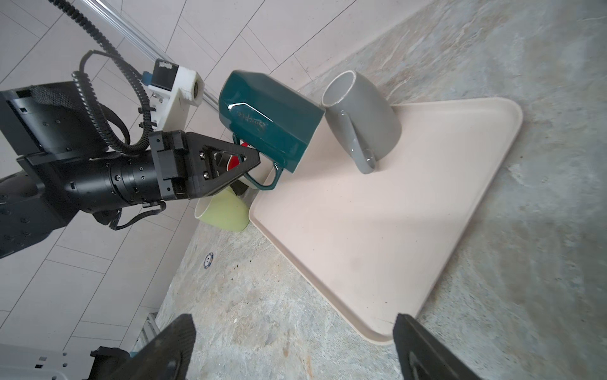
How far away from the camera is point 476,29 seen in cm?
29.1

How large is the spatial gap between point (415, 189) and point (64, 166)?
1.259ft

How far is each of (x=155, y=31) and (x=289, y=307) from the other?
2.782ft

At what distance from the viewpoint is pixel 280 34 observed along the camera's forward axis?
0.547 m

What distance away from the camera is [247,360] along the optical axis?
32.7cm

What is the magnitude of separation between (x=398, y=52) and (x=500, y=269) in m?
0.373

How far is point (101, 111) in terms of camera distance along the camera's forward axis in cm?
20.1

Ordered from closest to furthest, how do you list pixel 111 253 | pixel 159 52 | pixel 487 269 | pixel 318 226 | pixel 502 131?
pixel 487 269, pixel 502 131, pixel 318 226, pixel 111 253, pixel 159 52

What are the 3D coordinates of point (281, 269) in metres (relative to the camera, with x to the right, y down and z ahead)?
(-0.019, 0.101, 0.359)

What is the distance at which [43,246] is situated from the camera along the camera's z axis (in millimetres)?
556

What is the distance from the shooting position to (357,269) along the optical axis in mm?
261

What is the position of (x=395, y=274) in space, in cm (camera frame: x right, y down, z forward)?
(11.1, 7.0, 22.7)

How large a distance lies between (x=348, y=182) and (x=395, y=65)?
0.225 metres

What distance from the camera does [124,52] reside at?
681 mm

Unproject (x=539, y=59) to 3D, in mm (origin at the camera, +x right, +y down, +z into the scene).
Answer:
(256, -142, 222)

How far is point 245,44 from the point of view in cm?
60.4

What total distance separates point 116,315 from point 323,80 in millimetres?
873

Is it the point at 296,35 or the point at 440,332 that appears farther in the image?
the point at 296,35

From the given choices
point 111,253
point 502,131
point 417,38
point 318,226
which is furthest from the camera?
point 111,253

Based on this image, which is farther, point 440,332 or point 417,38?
point 417,38

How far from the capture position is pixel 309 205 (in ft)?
1.217

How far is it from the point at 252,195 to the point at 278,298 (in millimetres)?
282

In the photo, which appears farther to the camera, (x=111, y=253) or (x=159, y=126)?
(x=111, y=253)
